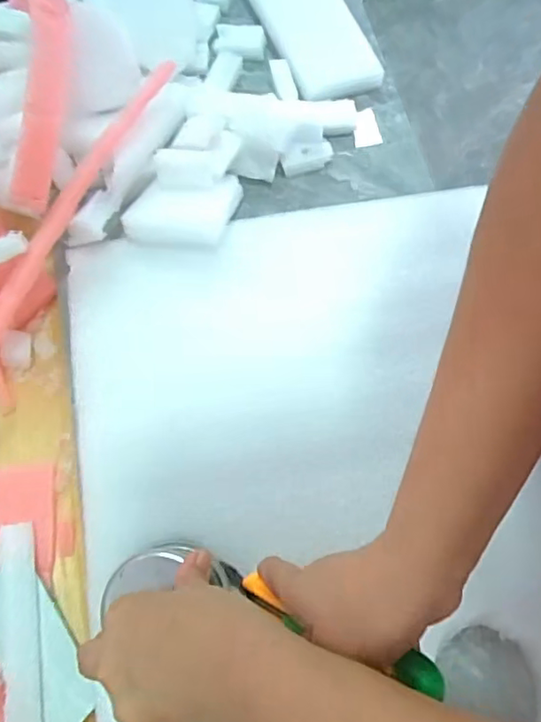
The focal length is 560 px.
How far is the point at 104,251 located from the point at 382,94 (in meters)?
0.314

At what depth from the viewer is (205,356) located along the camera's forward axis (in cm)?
44.8

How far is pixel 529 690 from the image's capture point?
369mm

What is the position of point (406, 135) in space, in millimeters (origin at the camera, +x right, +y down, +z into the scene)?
(131, -216, 535)

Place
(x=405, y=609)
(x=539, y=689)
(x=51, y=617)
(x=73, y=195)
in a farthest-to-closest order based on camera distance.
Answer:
1. (x=73, y=195)
2. (x=51, y=617)
3. (x=539, y=689)
4. (x=405, y=609)

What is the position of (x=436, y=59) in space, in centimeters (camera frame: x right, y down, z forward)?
(45.0, -81.3, 150.8)

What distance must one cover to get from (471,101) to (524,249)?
1.506 metres

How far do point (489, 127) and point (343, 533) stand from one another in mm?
1362

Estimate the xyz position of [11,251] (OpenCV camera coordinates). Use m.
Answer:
(-0.199, -0.084, 0.440)

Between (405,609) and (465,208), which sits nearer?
(405,609)

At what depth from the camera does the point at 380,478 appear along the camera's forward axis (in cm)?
39.9

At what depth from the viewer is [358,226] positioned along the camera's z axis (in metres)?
0.479

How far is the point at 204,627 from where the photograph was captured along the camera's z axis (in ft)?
0.874

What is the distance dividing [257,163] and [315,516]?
0.320 m

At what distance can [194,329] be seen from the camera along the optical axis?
0.454 m

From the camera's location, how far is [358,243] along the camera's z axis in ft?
1.555

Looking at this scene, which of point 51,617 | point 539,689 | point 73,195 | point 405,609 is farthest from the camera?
point 73,195

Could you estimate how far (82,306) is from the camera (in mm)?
467

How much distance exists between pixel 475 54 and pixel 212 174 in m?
1.360

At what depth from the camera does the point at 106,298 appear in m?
0.466

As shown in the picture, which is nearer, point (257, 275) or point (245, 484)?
point (245, 484)

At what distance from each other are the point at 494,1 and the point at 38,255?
5.440ft

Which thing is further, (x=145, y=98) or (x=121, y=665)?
(x=145, y=98)
